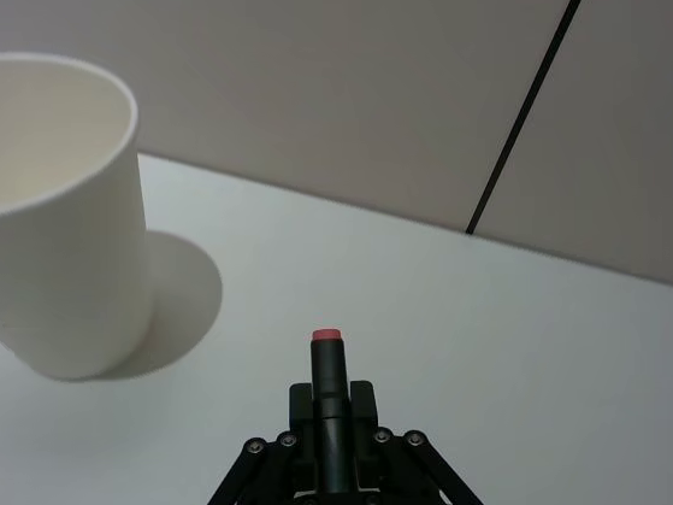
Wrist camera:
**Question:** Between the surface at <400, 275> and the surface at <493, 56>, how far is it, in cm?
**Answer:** Best guess: 11.6 cm.

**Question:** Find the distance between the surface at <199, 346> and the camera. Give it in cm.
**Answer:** It's roughly 21.8 cm from the lens.

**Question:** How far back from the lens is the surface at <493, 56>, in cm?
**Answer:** It's about 20.4 cm away.

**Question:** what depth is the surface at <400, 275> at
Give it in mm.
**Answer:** Depth: 260 mm.

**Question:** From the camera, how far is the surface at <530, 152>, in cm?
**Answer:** It's about 23.8 cm away.

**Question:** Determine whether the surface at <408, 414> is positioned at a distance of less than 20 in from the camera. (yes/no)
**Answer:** Yes.

